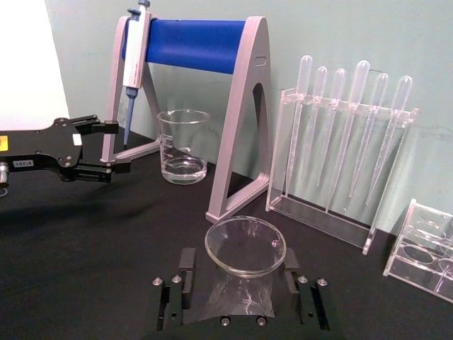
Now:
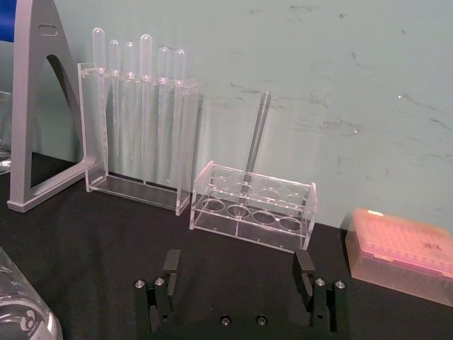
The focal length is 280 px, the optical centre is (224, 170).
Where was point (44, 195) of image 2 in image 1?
[233, 211]
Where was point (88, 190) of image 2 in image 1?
[267, 209]
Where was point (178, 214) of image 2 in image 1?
[365, 254]
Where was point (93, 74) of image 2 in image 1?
[294, 100]
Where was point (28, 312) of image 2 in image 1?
out of view
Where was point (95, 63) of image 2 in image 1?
[298, 89]
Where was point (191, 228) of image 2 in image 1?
[385, 274]
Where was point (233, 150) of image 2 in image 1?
[442, 189]
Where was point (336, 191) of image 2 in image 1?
out of view
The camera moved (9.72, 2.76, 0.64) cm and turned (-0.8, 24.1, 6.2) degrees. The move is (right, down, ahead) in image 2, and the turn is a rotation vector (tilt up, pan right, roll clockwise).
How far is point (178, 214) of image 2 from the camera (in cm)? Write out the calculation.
In image 1: (365, 254)
Lens distortion: small
Without the rotation = (365, 254) rotated by (0.8, -24.1, -6.2) degrees = (244, 233)
Shift in x = 244 − 178 = 66 px
Pixels from centre = 244 − 224 = 20 px
Depth = (focal length × move right − pixels from centre × move ahead) ÷ shift = (280 × 9.72 − 20 × 0.64) ÷ 66 = (2721.6 − 12.8) ÷ 66 = 2708.8 ÷ 66 = 41.0 cm
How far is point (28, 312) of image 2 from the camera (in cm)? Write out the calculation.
In image 1: out of view, so can't triangulate
Depth ≈ 18.2 cm
